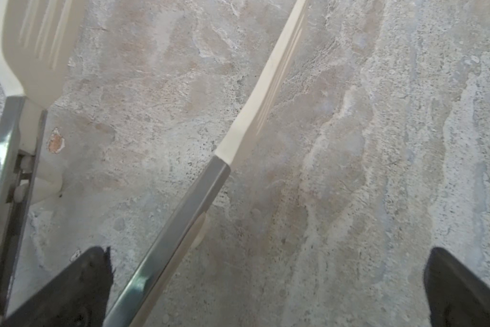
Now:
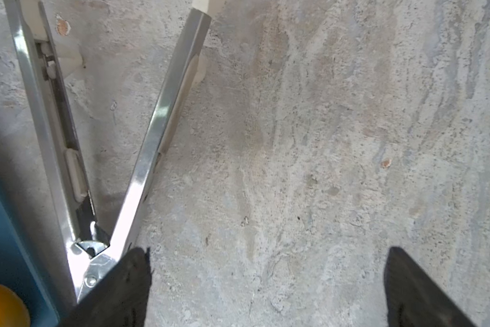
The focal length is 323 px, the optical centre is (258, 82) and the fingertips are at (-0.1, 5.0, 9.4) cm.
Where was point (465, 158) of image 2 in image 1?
out of view
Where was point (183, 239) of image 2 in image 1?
out of view
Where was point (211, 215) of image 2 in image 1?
out of view
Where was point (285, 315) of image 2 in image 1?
out of view
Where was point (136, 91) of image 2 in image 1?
[111, 242]
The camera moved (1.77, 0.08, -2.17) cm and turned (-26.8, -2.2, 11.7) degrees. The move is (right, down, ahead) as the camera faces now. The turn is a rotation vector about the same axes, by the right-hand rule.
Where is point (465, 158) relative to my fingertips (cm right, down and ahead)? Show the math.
Same point in image 1: out of view, so can't triangulate
Estimated depth ≈ 18.5 cm
Right of the camera ≈ 11.9 cm
Down from the camera ≈ 4.1 cm
Offset = (right, down, depth) − fingertips = (11.9, 4.1, 18.5) − (-0.1, 5.0, 9.4) = (12.0, -0.9, 9.1) cm
If I closed now, would that point be between the fingertips? no
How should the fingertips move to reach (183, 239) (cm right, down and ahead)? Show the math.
Same point in image 1: out of view, so can't triangulate
Estimated depth ≈ 17.5 cm
Right of the camera ≈ -4.0 cm
Down from the camera ≈ 7.9 cm
Offset = (right, down, depth) − fingertips = (-4.0, 7.9, 17.5) − (-0.1, 5.0, 9.4) = (-3.9, 2.9, 8.1) cm
If I closed now, would that point be between the fingertips? no
